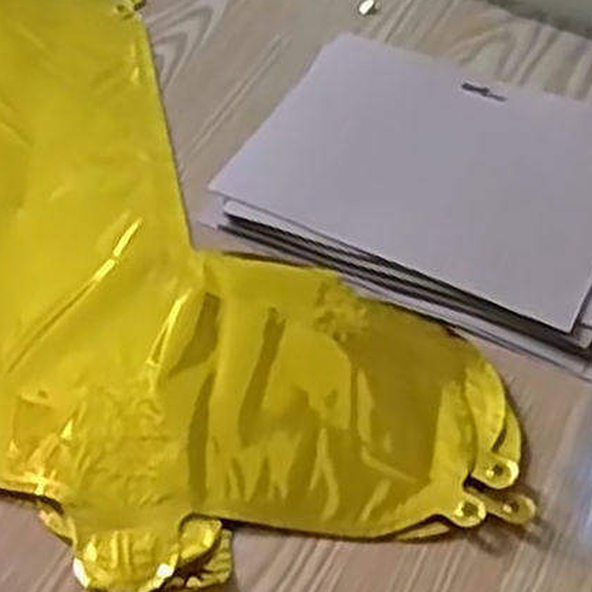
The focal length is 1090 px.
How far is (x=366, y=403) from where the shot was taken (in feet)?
1.61

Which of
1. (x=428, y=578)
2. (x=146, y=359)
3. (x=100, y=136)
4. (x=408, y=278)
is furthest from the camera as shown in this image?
(x=100, y=136)

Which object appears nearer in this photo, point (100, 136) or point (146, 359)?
point (146, 359)

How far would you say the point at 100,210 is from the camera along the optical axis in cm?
56.9

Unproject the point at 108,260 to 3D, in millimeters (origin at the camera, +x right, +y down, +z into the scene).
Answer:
(-94, -18, 543)

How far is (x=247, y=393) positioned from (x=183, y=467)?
48 mm

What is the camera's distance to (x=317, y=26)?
2.289 ft

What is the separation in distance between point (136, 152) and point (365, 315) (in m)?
0.17

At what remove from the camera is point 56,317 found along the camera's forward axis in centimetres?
51.1

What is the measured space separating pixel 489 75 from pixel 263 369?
0.927 feet

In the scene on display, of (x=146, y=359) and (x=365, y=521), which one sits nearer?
(x=365, y=521)

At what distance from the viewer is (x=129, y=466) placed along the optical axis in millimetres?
456

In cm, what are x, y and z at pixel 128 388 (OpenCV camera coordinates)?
(-7.5, 4.1, 48.6)

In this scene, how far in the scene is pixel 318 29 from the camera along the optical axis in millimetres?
696

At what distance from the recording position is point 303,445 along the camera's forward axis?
47.1 cm

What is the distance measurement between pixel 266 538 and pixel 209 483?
0.03 metres

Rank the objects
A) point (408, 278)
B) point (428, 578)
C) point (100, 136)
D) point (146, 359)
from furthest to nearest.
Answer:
point (100, 136) → point (408, 278) → point (146, 359) → point (428, 578)

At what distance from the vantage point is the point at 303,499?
0.46m

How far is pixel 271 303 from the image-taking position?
533 millimetres

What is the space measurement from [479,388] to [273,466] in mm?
105

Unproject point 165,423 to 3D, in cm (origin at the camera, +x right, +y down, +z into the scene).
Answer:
(-5.7, 5.6, 47.5)

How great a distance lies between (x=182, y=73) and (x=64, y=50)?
7.5cm

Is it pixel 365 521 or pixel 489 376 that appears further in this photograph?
pixel 489 376
